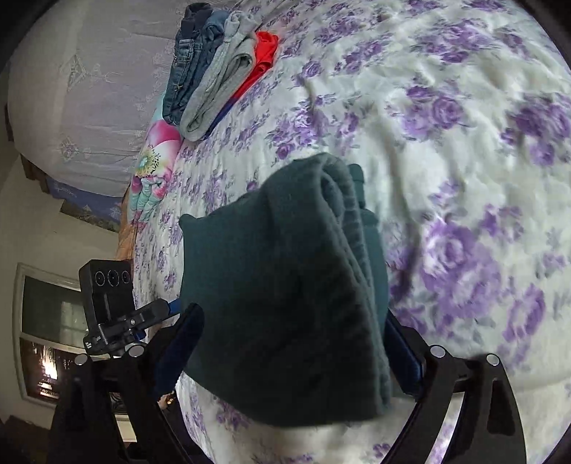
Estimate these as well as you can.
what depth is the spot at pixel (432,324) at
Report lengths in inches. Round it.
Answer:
Somewhere near 3 inches.
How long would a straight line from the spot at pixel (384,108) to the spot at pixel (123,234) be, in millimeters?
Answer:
I get 1042 millimeters.
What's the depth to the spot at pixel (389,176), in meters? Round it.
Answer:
0.11 meters, roughly.
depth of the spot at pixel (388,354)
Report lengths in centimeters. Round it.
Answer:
Roughly 8 centimeters.
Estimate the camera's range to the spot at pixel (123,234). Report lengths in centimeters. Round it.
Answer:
It's 80 centimeters away.
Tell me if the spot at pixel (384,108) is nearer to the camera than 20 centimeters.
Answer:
yes
